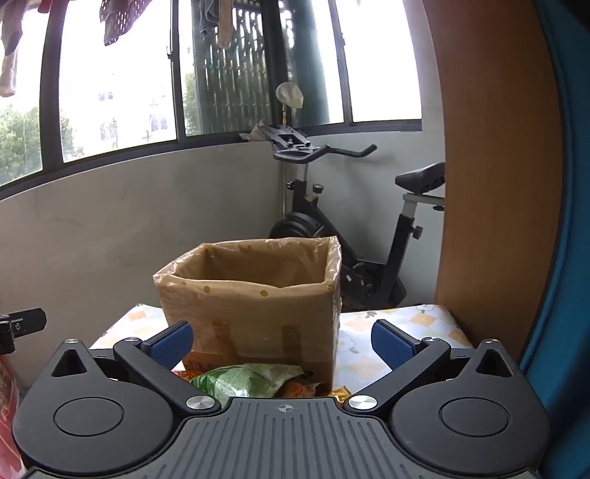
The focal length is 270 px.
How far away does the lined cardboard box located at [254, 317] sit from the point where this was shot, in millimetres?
391 millimetres

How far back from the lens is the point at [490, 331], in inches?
21.7 inches

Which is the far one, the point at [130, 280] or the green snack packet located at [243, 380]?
the point at [130, 280]

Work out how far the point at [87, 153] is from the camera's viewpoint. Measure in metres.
1.035 metres

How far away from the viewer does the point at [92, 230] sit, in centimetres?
101.9 centimetres

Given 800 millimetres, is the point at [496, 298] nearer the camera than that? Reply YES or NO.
YES

